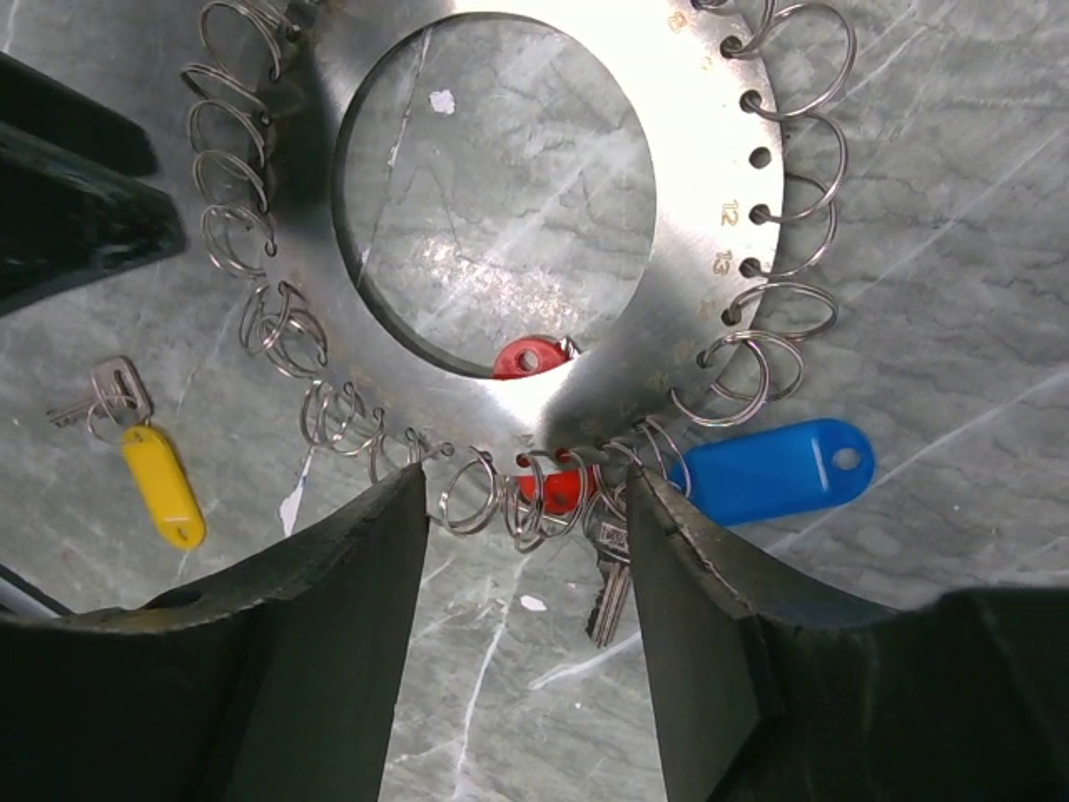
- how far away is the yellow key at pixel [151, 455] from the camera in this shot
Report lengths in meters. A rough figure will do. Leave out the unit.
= 0.23
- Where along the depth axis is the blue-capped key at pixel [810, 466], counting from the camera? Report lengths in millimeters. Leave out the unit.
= 156
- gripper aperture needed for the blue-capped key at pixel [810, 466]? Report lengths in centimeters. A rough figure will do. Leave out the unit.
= 2
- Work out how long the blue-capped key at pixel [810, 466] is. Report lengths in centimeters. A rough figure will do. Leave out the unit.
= 4
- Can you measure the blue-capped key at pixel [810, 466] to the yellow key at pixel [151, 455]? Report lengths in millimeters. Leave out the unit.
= 213
